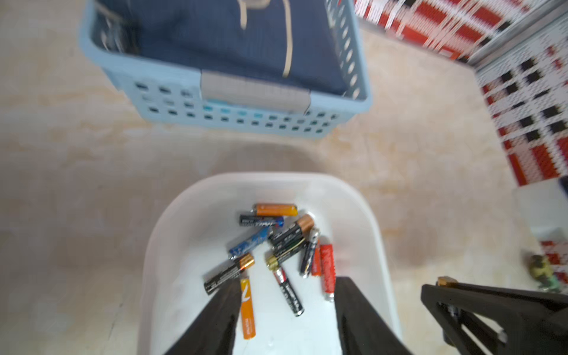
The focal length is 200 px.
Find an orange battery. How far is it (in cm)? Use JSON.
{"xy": [249, 332], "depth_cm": 16.5}
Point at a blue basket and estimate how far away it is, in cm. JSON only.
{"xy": [168, 96], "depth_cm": 15.7}
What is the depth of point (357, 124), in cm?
28.8
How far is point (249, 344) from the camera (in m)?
0.169
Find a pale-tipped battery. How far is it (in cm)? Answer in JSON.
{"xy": [245, 247], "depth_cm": 18.0}
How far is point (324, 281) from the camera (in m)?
0.204
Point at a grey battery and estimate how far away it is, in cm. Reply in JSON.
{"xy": [314, 233], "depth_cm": 20.0}
